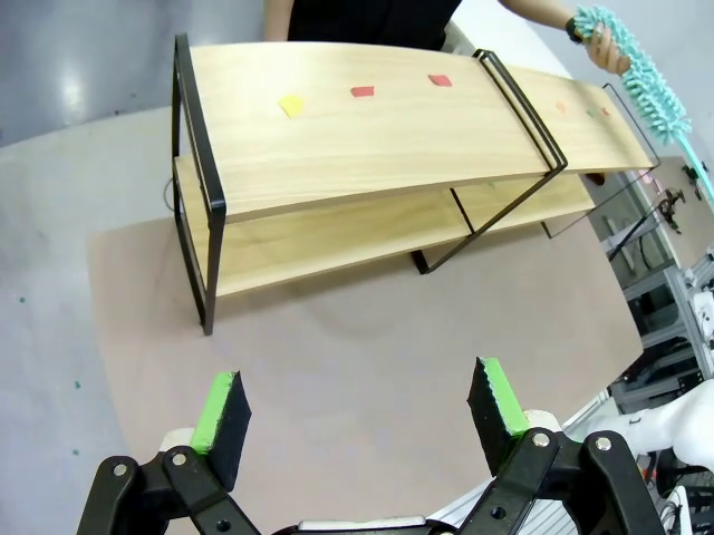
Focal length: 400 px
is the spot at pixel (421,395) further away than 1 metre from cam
no
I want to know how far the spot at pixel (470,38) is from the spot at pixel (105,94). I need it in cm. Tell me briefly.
From the spot at pixel (470,38) to the spot at pixel (105,94) it is 157.0 centimetres.
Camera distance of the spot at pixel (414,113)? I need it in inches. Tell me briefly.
The z-distance from the camera to the spot at pixel (414,113) is 15.8 inches.
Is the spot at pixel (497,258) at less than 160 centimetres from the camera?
yes
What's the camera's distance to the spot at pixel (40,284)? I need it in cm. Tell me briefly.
From where the picture was taken, the spot at pixel (40,284) is about 115.2 centimetres away.
